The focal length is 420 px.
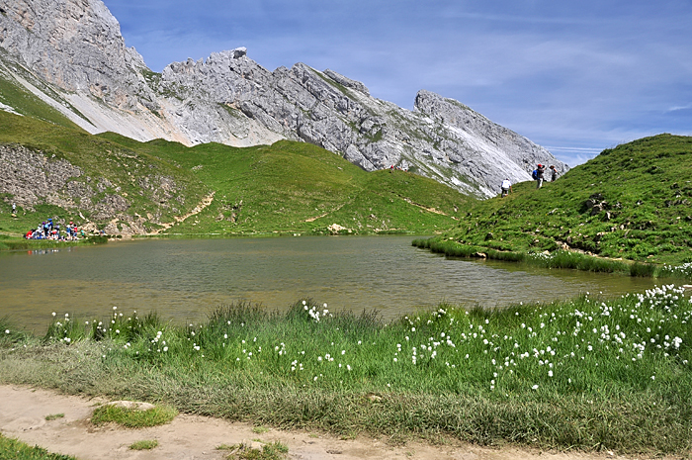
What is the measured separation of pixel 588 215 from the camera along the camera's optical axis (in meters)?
34.6

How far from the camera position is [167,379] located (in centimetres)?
877

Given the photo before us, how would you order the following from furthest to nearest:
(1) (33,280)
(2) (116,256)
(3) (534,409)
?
(2) (116,256)
(1) (33,280)
(3) (534,409)

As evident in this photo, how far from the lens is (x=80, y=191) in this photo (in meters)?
76.8

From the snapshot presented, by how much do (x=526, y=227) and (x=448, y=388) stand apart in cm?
3407

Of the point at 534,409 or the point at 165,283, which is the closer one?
the point at 534,409

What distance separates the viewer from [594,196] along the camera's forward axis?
118ft

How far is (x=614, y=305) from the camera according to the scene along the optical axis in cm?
1292

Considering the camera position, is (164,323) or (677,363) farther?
(164,323)

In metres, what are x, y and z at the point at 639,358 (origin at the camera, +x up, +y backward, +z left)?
(-2.56, -8.41, -5.84)

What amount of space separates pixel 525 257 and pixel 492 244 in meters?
5.80

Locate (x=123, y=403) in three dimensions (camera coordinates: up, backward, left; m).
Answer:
(-3.23, -7.87, 4.16)

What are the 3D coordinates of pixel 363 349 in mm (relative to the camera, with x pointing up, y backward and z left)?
(-2779, -9805, -402)

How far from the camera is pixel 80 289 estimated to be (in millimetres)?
22656

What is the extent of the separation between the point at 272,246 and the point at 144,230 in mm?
36819

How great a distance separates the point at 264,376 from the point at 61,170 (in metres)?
87.7

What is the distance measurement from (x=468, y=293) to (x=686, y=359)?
40.1 ft

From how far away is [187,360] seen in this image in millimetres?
9852

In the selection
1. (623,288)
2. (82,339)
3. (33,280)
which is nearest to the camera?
(82,339)

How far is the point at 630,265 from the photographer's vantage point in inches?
1006

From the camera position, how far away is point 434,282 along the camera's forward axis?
24609 millimetres

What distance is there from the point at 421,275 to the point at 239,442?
2208 centimetres

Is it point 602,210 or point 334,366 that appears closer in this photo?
point 334,366
